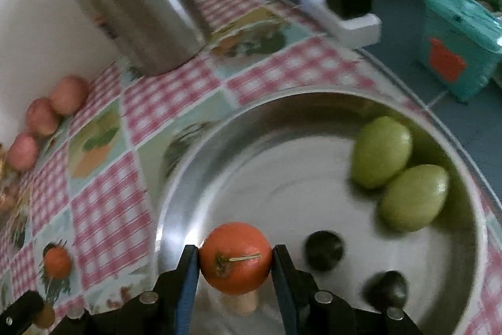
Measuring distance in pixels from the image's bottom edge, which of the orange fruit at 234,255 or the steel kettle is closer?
The orange fruit
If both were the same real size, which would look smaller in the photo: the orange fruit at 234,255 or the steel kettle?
The steel kettle
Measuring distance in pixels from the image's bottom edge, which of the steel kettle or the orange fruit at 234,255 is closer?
The orange fruit
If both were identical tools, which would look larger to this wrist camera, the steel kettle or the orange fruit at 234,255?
The orange fruit
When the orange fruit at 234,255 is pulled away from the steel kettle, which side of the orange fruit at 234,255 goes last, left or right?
Left
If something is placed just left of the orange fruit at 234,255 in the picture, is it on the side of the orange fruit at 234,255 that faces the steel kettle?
Yes
